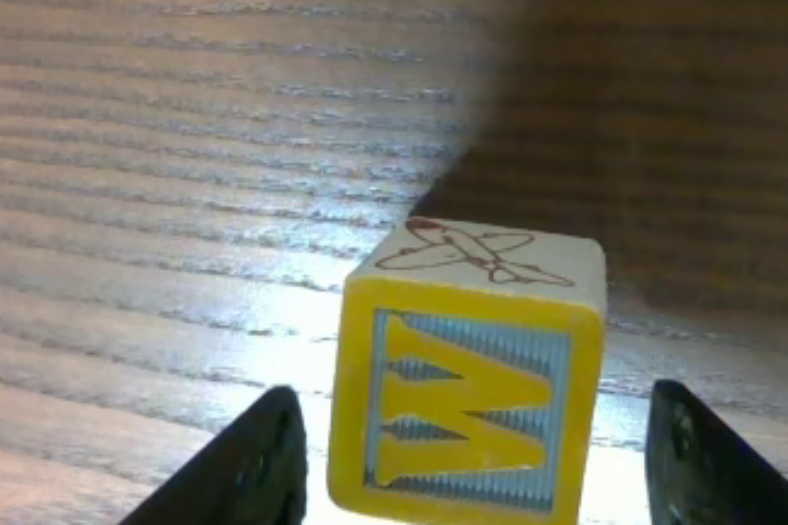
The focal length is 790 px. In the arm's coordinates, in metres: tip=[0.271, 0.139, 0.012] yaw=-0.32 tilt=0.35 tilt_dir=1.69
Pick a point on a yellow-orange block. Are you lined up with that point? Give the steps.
Yellow-orange block: pixel (473, 322)
Where the gripper would land: (460, 453)
Error right in the picture ~ 0.002 m
Error up in the picture ~ 0.019 m
Picture right, in the arm's axes = (cos(yaw), sin(yaw)) = (cos(-0.32), sin(-0.32)) = (0.949, -0.315)
Picture up, in the arm's axes = (-sin(yaw), cos(yaw)) = (0.315, 0.949)
Move = error right * picture right + error up * picture up = 0.002 * (0.949, -0.315) + 0.019 * (0.315, 0.949) = (0.008, 0.017) m
Target = tip + move = (0.271, 0.139) + (0.008, 0.017) = (0.279, 0.156) m
Distance to move = sqrt(0.008**2 + 0.017**2) = 0.019 m
Lined up (within 0.02 m)? 0.019 < 0.02, so yes
